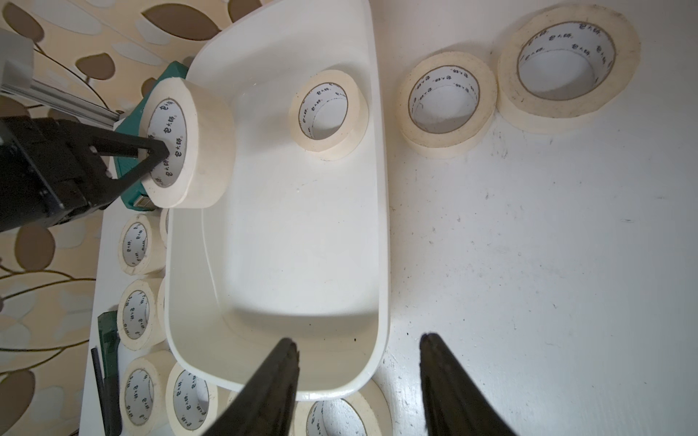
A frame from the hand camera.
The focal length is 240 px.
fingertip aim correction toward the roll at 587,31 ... right 24 centimetres, up 13 centimetres
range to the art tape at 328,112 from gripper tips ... 36 centimetres
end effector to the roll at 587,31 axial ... 24 centimetres
